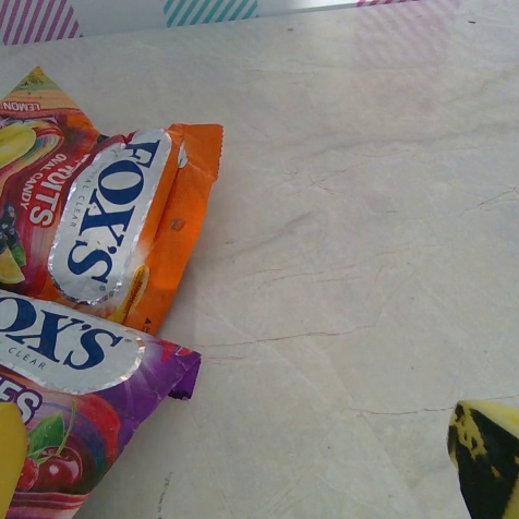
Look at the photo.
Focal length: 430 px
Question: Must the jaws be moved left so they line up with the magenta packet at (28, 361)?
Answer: yes

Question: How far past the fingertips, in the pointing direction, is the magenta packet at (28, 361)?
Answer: 5 centimetres

